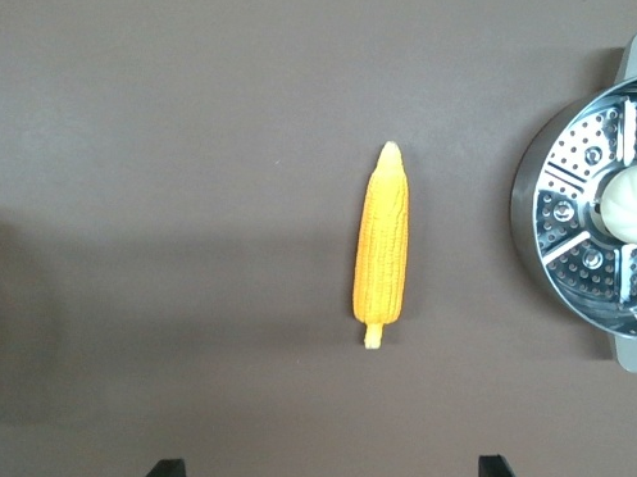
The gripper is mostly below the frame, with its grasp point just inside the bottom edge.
In the gripper frame, the vertical correction needed to align with the corn near [385, 225] is 3.1 inches up.
Along the gripper's pointing direction, the corn near [385, 225] lies ahead of the fingertips by 12.8 inches.
The sideways correction needed to align the end effector with the corn near [385, 225] is 1.2 inches right.
